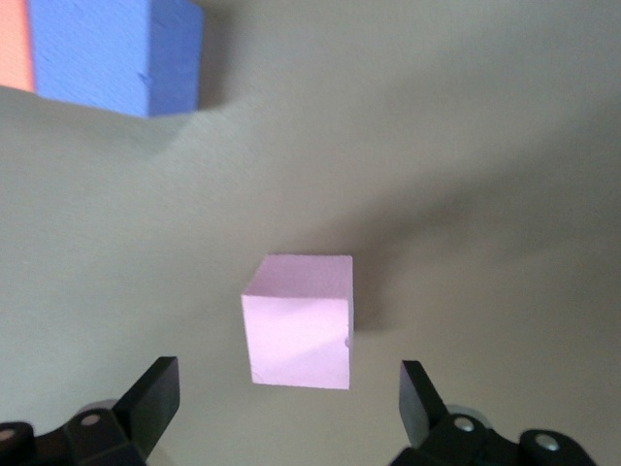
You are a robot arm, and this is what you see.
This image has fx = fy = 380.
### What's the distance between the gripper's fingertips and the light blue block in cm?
16.8 centimeters.

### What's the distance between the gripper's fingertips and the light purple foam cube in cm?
5.3 centimeters.

